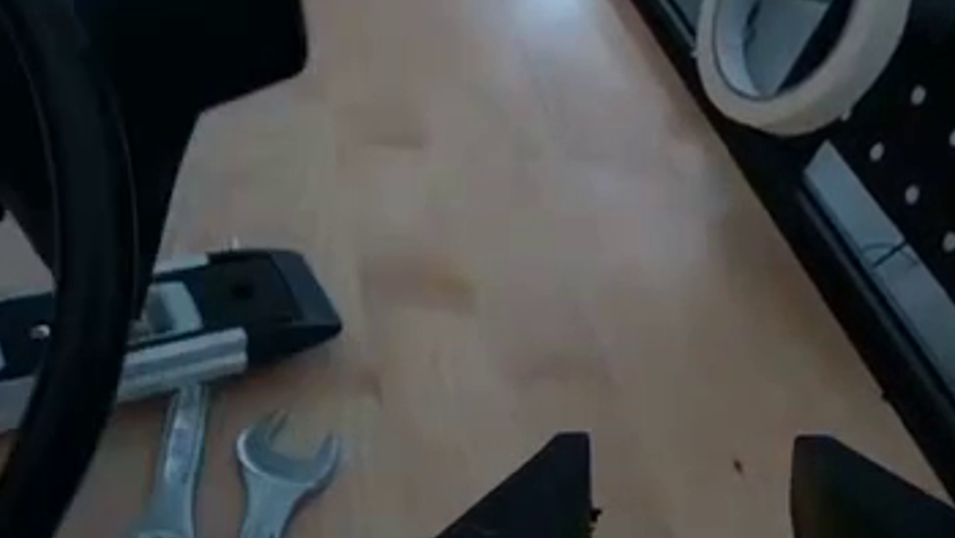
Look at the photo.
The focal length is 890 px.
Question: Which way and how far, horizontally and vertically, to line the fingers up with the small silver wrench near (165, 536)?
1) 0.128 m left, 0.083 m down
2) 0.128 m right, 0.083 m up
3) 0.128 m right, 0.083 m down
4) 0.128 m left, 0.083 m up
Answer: 1

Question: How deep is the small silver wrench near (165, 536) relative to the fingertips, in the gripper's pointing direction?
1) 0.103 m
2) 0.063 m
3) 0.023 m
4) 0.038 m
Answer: 1

